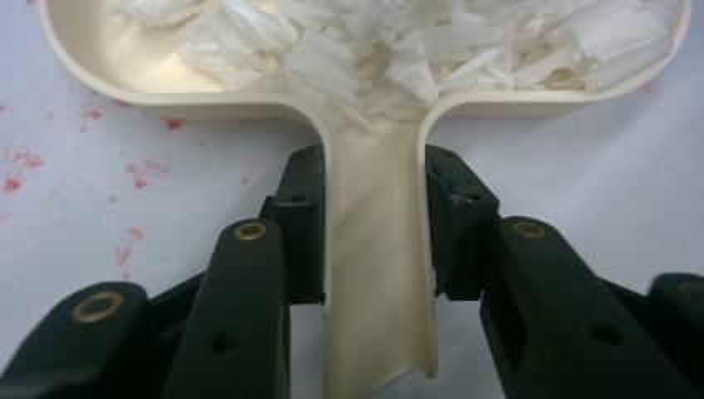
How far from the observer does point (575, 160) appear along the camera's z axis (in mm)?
112

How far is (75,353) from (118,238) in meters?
0.07

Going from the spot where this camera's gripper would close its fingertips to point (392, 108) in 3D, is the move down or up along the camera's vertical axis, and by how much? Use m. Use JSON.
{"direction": "up", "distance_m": 0.021}

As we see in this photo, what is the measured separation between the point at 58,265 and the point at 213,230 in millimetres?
48

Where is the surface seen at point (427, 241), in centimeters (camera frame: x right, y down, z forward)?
(1.9, 1.1, 9.1)

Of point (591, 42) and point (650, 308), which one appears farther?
point (591, 42)

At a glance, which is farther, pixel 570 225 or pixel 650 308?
pixel 570 225

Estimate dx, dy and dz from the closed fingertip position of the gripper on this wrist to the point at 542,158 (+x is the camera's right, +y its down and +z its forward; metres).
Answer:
(0.054, -0.008, 0.004)

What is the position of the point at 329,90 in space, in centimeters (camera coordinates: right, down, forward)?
(-0.6, -3.0, 9.9)

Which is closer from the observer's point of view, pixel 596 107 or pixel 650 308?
pixel 650 308

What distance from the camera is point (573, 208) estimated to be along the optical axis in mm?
110

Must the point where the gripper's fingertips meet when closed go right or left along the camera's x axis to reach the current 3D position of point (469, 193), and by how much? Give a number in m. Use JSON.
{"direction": "right", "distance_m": 0.020}

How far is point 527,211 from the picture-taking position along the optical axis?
110mm

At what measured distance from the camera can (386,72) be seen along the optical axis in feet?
0.33

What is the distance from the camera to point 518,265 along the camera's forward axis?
0.06m

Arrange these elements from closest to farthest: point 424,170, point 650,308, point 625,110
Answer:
point 650,308, point 424,170, point 625,110

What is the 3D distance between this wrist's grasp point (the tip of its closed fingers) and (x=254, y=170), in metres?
0.04

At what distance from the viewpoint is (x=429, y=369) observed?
90 millimetres

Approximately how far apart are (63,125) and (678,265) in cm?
19.4

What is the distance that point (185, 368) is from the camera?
0.05 m

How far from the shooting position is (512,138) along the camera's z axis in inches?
4.42

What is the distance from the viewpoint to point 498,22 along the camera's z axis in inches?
3.87

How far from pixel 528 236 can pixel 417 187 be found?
0.106ft

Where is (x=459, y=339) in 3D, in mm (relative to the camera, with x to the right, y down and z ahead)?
(31, 41, 105)

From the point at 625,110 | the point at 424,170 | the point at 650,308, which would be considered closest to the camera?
the point at 650,308

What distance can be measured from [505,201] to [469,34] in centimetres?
5.0

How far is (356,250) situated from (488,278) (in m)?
0.04
